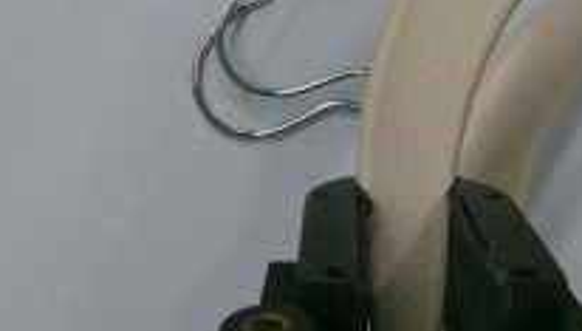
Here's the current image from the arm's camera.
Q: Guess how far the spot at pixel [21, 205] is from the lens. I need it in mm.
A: Roughly 195 mm.
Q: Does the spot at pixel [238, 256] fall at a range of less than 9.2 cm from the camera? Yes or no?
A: no
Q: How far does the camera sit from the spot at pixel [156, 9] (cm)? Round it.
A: It's 21 cm away.
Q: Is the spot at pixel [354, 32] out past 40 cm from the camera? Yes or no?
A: no
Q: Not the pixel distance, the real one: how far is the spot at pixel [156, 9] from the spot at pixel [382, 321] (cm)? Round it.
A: 15 cm
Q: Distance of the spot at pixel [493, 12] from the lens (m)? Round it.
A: Roughly 0.09 m from the viewpoint.
